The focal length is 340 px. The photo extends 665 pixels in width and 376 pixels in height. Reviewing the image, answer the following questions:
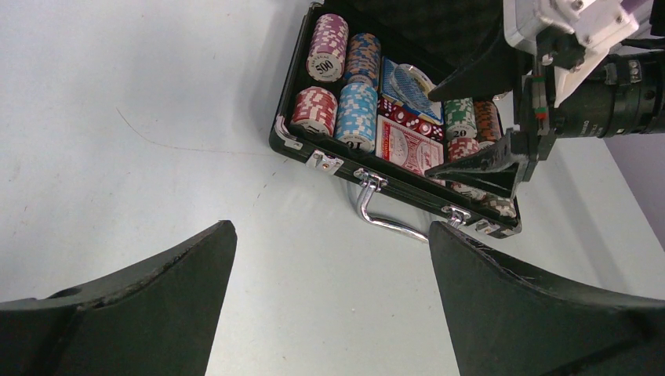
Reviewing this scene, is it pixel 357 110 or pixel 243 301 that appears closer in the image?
pixel 243 301

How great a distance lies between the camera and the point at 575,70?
0.202 metres

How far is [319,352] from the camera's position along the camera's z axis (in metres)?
0.252

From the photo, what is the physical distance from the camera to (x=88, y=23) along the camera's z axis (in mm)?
278

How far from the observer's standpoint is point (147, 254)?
22.6 cm

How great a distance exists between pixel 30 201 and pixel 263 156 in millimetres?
162

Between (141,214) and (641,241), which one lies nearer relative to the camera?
(141,214)

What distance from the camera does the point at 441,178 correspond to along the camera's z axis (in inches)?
12.68

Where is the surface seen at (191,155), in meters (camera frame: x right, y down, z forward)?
(-0.115, -0.027, 0.271)

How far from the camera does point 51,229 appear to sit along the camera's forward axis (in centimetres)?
20.8

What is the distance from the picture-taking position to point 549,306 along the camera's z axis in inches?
2.60

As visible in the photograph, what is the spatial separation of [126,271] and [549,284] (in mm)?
106

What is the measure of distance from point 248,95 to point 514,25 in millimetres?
229

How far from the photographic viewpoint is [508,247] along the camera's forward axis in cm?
41.2

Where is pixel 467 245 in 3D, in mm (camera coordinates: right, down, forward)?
(43, 18, 108)

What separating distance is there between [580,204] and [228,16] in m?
0.591

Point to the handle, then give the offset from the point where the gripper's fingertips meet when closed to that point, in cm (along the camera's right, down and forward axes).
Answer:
[365,201], offset (3.1, -0.6, 16.6)

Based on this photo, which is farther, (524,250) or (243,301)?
(524,250)
